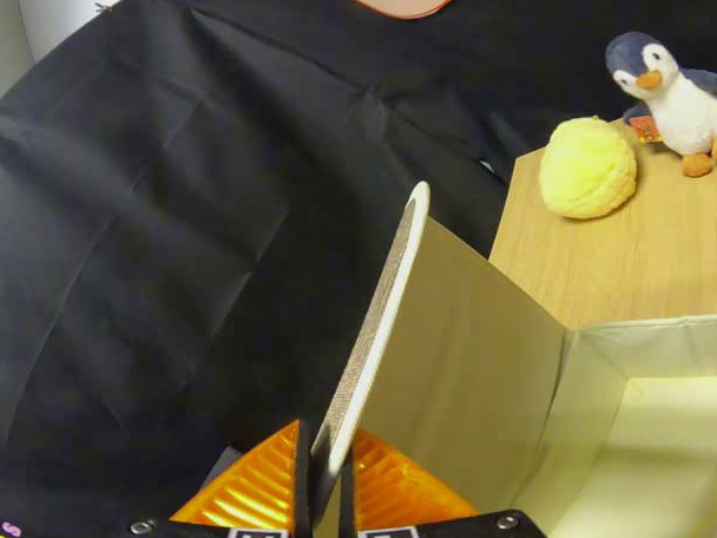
Tell me how far into the scene point <333, 250> sits, measured from the camera. Give it in millimetres. Roughly is fine. Don't use digits.
one thousand three millimetres
Point <512, 113> or point <120, 356>, which one's closer?
point <120, 356>
Any idea how far point <512, 113> is from point <475, 214> in millimetres? Roughly is fine. Don't use digits.
three hundred forty-seven millimetres
Length of the straight line joining point <333, 250> and point <445, 128> in millimetres? Roughly is fine. Don't use digits.
four hundred ninety-eight millimetres
How far off is point <120, 356> from point <170, 131> in millimetres? Roughly is fine. Don't use digits.
six hundred seventy-five millimetres
Camera distance of point <99, 41> in millimetres? Roughly is fine. Don't use digits.
eight hundred twelve millimetres
Check which of point <475, 214> and point <170, 131> is farther from the camera.
point <475, 214>
